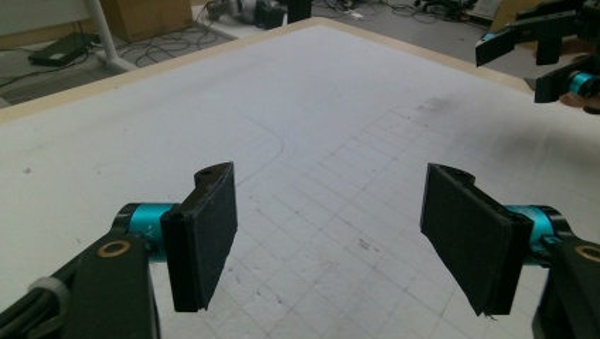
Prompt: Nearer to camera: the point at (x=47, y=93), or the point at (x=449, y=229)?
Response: The point at (x=449, y=229)

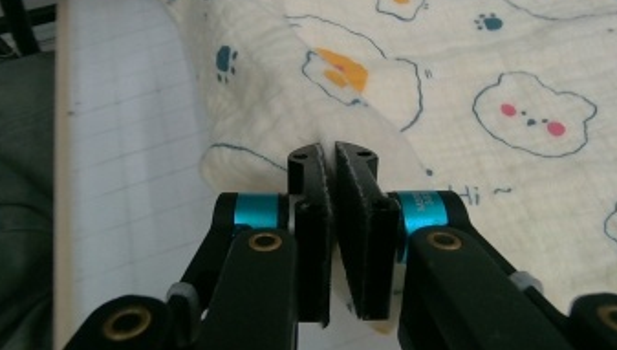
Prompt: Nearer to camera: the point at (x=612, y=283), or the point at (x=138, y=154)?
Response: The point at (x=612, y=283)

